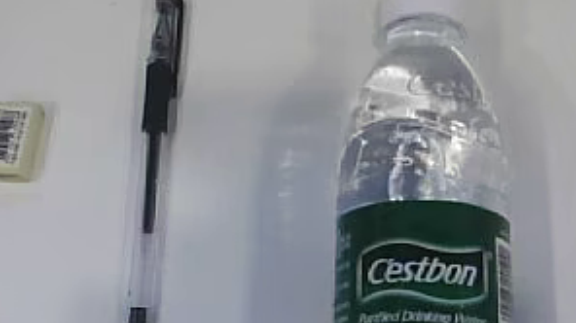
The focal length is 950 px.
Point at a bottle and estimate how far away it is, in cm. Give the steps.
Position in the image: (421, 314)
Endpoints: (336, 221), (509, 227)
Size in pixels = sqrt((509 - 336)^2 + (227 - 221)^2) = 173 px
True size ≈ 5.8 cm
Depth = focal length * true size / size in pixels = 950 * 5.8 / 173 = 31.8 cm
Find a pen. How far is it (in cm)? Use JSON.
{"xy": [170, 6], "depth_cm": 40.7}
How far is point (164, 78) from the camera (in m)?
0.40
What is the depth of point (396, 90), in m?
0.33
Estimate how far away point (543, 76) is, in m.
0.38
